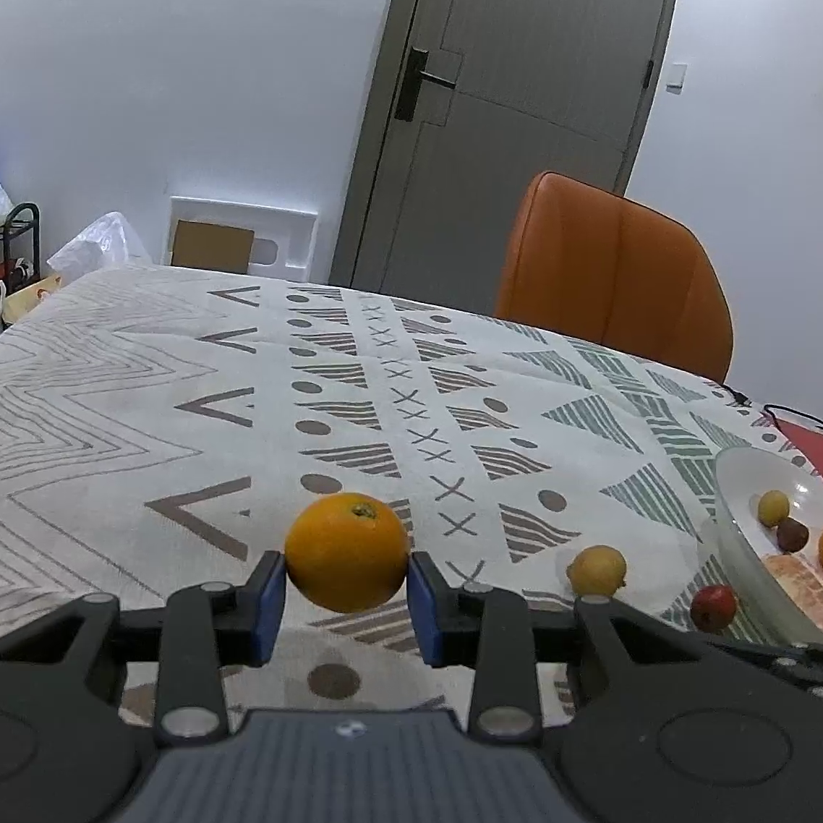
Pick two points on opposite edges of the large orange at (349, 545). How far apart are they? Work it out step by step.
Physical size ~ 3.3 cm
Endpoints: (328, 610), (366, 495)
Size in the image = sqrt((366 - 328)**2 + (610 - 495)**2) = 121 px
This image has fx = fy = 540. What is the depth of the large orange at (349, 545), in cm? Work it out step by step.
Distance = focal length * physical size / size in the image = 540 * 3.3 / 121 = 14.7 cm
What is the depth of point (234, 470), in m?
0.241
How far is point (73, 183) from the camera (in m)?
1.404
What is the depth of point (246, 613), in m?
0.099
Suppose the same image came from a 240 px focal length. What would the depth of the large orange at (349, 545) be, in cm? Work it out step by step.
Distance = focal length * physical size / size in the image = 240 * 3.3 / 121 = 6.5 cm
